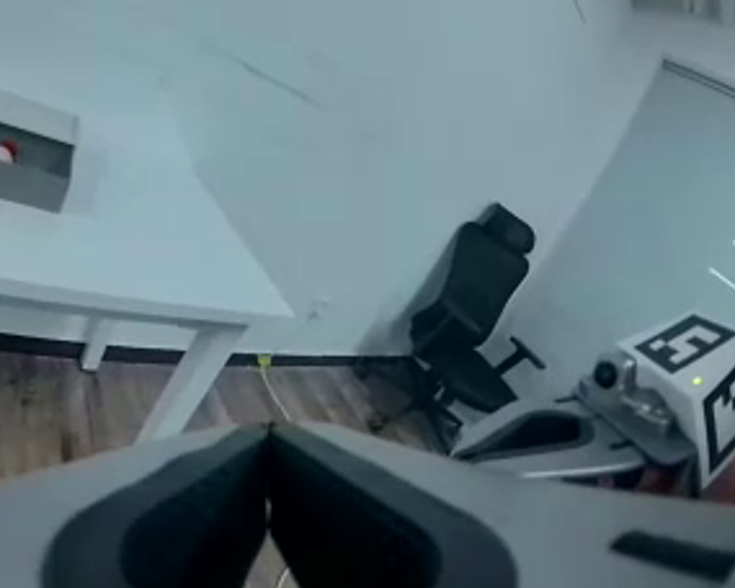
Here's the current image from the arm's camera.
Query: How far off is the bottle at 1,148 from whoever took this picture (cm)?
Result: The depth is 34.3 centimeters.
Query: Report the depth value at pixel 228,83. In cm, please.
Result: Roughly 85.3 centimeters.
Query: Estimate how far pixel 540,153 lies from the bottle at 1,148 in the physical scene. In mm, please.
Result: Somewhere around 2353 millimeters.
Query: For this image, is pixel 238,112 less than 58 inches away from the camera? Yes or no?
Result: yes
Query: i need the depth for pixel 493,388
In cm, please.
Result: The camera is 207.1 centimeters from pixel 493,388.
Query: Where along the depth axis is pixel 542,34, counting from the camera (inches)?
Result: Approximately 59.3 inches.
